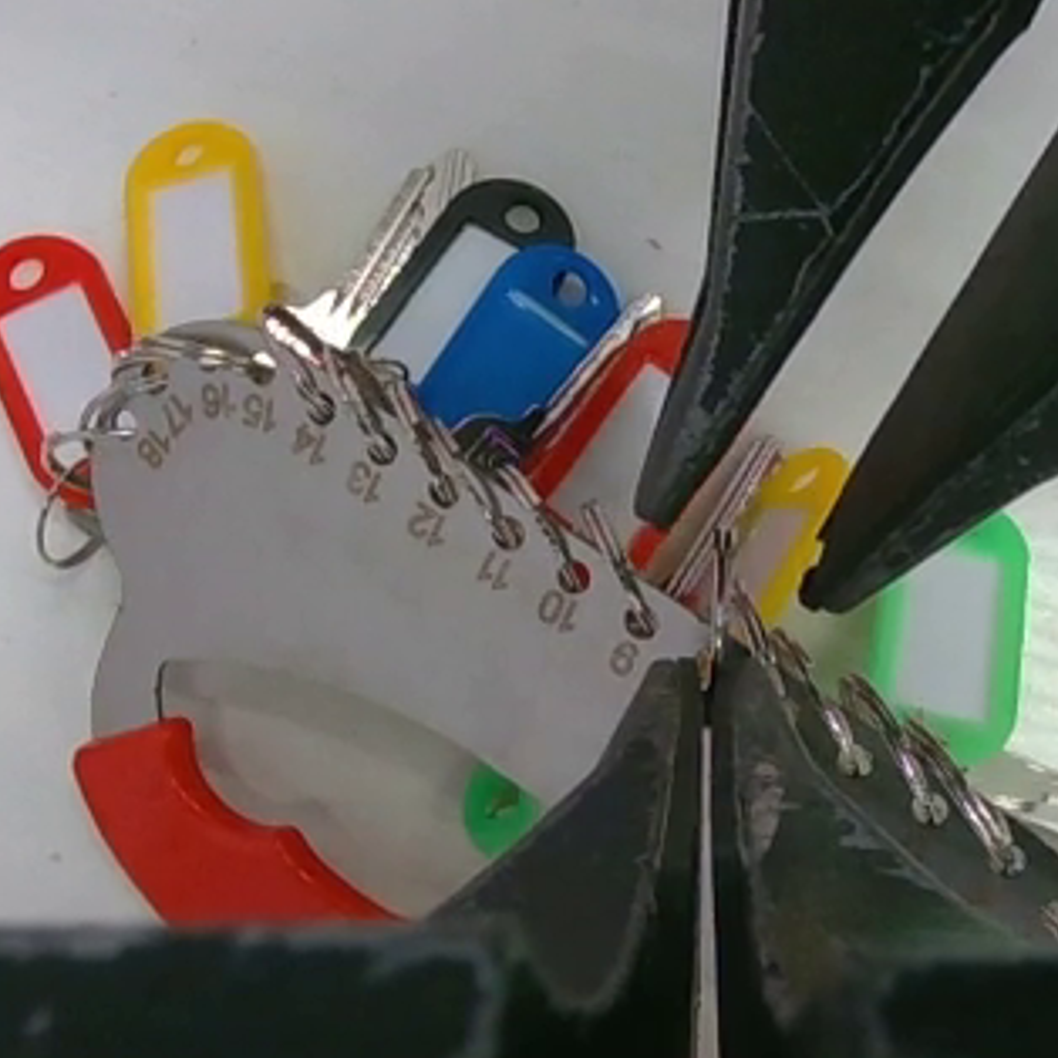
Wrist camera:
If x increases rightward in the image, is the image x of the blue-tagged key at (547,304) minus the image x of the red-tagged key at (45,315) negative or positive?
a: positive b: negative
a
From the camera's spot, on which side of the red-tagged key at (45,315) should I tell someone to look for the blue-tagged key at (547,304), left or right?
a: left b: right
b
